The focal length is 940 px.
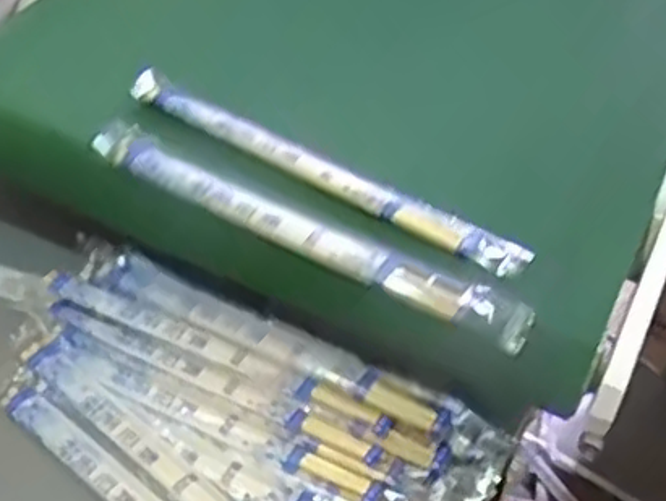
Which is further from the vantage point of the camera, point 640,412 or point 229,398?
point 640,412

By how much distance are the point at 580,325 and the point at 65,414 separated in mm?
407

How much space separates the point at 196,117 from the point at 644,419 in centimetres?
88.1

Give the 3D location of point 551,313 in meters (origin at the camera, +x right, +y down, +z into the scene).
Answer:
(0.170, 0.049, 0.731)

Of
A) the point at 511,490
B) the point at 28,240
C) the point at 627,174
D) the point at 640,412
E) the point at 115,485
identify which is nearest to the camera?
the point at 115,485

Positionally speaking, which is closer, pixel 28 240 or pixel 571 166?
pixel 28 240

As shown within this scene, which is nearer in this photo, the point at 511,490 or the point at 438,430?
the point at 438,430

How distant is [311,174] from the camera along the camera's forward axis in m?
0.460

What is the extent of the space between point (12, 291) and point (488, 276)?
0.259 m

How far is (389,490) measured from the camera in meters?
0.435

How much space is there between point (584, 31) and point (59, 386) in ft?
1.512

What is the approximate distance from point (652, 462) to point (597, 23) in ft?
2.302

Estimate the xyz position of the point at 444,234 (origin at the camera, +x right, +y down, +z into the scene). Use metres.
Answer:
(0.052, -0.007, 0.439)

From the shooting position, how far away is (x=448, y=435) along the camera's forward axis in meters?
0.442

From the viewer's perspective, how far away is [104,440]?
0.447 meters

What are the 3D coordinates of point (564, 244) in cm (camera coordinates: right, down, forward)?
(17.5, -0.5, 71.1)

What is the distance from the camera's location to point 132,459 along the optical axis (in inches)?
17.33

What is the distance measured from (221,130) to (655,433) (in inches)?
34.61

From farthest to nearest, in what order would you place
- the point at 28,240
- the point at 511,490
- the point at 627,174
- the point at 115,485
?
the point at 511,490 > the point at 627,174 > the point at 28,240 > the point at 115,485

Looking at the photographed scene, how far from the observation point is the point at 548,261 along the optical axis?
726mm

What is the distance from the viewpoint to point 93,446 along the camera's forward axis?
17.55 inches

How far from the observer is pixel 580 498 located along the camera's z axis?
1072 mm

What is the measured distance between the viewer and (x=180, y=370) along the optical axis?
0.462 meters
